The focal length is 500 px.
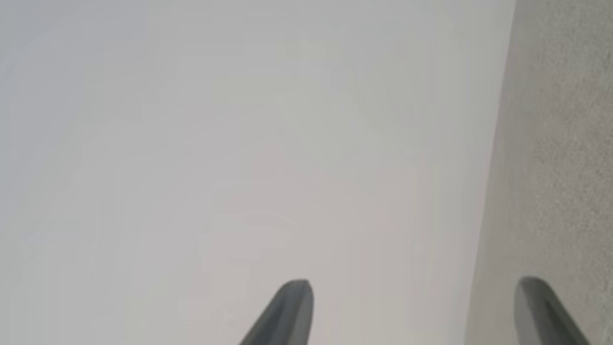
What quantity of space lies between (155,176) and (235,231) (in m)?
0.121

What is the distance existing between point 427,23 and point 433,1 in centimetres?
2.4

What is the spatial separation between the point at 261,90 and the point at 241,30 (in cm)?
6.8

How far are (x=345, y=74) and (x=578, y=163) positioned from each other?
389 millimetres

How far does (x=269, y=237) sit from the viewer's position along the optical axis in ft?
2.289

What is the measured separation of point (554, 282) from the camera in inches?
9.74

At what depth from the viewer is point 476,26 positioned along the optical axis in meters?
0.543

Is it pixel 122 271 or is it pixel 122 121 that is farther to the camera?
pixel 122 271

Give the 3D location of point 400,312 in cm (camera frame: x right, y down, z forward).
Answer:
(14.3, 21.6, 74.4)

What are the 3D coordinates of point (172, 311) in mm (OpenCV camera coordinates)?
(-192, 204, 761)

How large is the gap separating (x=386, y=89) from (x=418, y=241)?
226 mm

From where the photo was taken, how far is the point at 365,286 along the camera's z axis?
2.381 feet

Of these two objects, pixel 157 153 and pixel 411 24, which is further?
pixel 157 153

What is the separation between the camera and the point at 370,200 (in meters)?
0.658

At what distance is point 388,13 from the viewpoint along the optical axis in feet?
1.804

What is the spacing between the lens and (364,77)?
58.4 cm

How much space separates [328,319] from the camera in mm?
756

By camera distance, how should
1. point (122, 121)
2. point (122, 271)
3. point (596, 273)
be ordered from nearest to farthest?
point (596, 273), point (122, 121), point (122, 271)

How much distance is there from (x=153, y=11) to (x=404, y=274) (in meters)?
0.460

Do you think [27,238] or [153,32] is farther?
[27,238]

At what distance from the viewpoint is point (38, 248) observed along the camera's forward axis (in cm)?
72.5

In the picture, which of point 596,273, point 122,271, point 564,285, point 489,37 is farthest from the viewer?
point 122,271

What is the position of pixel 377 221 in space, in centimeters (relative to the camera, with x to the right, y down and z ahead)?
(9.6, 6.7, 67.2)
